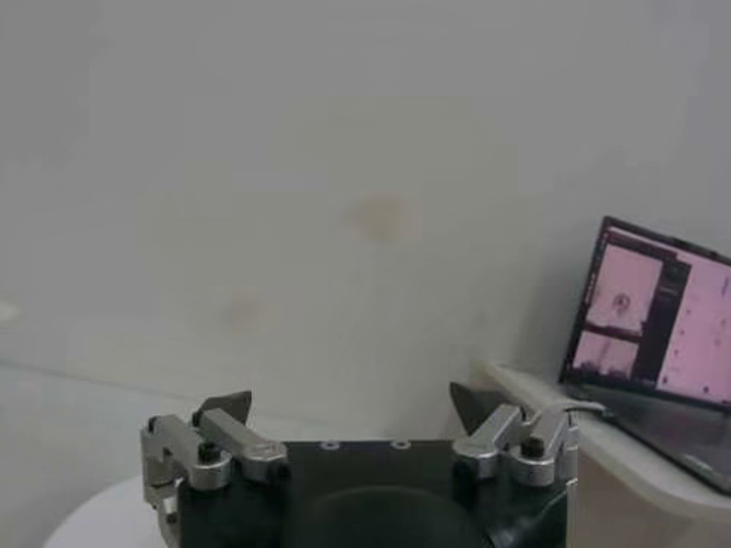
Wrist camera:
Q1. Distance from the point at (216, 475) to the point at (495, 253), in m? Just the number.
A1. 0.693

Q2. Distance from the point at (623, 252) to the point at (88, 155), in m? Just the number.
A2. 0.769

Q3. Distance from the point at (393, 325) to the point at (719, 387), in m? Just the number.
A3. 0.554

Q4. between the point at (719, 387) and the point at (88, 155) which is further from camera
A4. point at (719, 387)

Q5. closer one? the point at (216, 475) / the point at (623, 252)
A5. point at (216, 475)

